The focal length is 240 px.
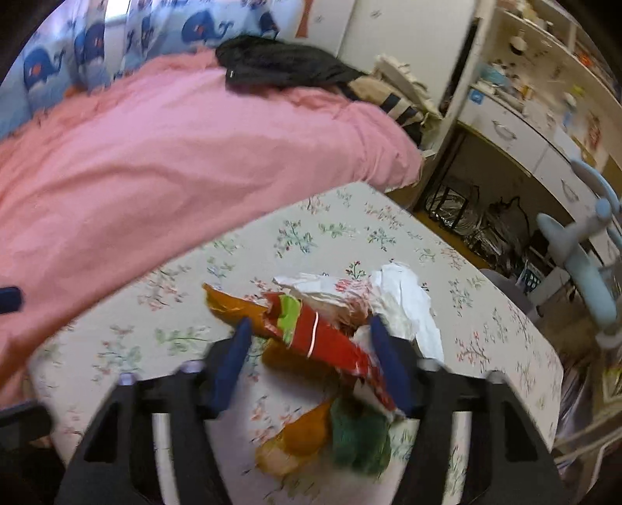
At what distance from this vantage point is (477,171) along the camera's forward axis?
1175 mm

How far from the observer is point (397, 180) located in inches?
18.62

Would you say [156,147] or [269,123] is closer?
[156,147]

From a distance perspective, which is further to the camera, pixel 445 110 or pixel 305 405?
pixel 445 110

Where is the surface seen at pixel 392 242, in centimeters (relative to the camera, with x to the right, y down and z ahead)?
(9.8, -2.3, 27.9)

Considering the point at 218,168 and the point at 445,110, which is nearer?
the point at 218,168

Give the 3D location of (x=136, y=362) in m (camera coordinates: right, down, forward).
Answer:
(-0.124, 0.071, 0.124)

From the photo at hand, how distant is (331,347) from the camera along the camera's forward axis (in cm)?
10.1

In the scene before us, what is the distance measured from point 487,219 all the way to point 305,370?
4.674 ft

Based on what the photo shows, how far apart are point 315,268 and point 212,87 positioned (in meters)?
0.447

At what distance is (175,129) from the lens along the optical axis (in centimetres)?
22.4

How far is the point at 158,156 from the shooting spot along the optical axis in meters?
0.193

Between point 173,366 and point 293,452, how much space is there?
9.7 cm

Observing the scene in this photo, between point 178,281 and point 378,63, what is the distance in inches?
41.13

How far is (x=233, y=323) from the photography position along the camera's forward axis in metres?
0.167

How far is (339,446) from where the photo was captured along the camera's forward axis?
106 millimetres

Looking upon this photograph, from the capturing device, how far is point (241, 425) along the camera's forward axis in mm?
122

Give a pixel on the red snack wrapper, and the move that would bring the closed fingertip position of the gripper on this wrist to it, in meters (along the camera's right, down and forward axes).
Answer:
[330,342], offset (0.007, 0.000, -0.027)
